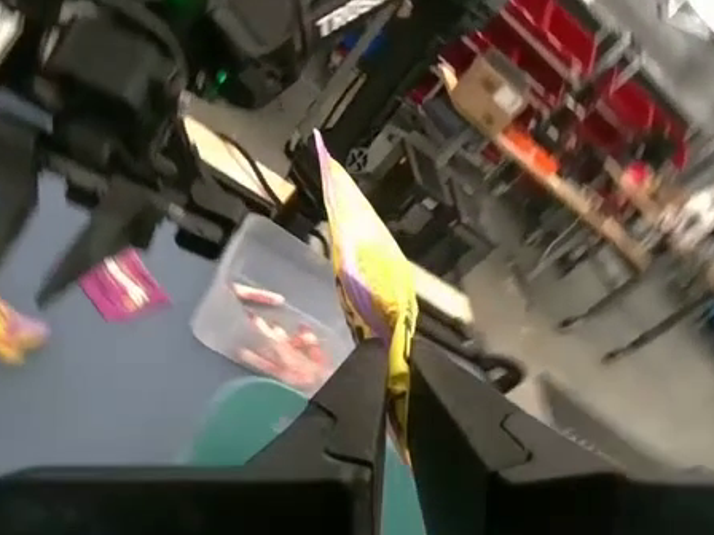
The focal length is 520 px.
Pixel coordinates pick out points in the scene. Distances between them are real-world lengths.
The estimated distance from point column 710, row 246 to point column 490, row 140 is 1.71 m.
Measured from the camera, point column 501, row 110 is 2.71 m away.
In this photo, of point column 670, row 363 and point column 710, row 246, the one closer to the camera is point column 710, row 246.
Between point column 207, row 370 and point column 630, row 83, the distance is 4.51 m.
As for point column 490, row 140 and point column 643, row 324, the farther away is point column 643, row 324.
